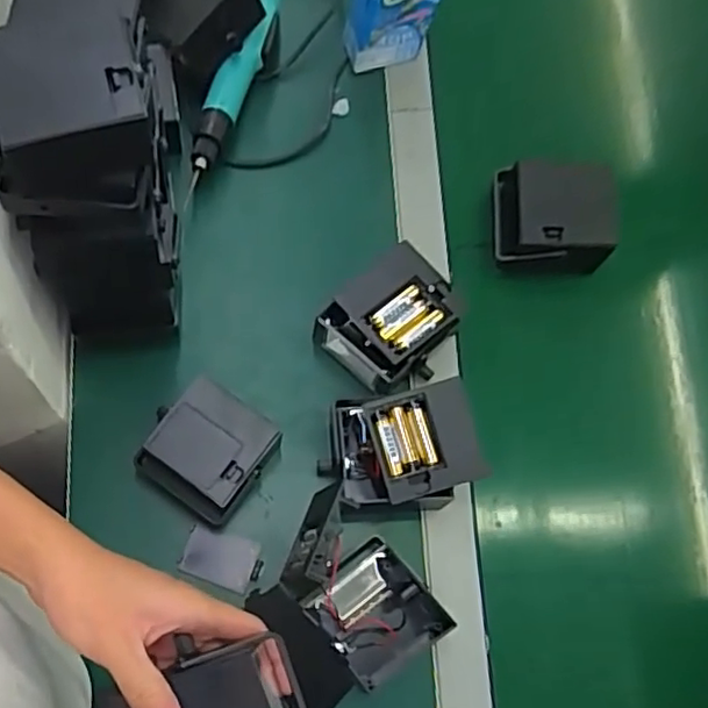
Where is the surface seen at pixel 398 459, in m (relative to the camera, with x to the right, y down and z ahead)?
(0.030, 0.087, 0.558)

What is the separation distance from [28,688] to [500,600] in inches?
27.38

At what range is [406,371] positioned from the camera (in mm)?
615

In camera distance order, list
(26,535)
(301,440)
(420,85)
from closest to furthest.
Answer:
1. (26,535)
2. (301,440)
3. (420,85)

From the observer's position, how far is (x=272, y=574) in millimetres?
543

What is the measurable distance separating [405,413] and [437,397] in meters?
0.027

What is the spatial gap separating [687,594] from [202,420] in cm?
59.1

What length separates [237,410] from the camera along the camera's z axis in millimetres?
560

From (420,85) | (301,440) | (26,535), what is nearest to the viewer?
(26,535)

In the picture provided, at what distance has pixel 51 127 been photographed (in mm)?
404

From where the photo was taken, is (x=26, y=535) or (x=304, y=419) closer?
(x=26, y=535)

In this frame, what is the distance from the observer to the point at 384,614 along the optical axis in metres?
0.542

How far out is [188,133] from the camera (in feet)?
2.298

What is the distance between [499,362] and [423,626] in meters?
0.580

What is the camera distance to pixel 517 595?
90.2 cm

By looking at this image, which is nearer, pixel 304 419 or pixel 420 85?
pixel 304 419

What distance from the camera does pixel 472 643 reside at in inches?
21.54

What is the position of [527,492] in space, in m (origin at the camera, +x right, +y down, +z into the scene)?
(0.228, 0.202, 1.009)

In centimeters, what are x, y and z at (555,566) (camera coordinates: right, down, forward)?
(24.2, 27.3, 89.7)

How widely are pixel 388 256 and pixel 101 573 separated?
38.5 cm

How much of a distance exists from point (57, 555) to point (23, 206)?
229 millimetres

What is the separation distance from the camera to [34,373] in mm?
512
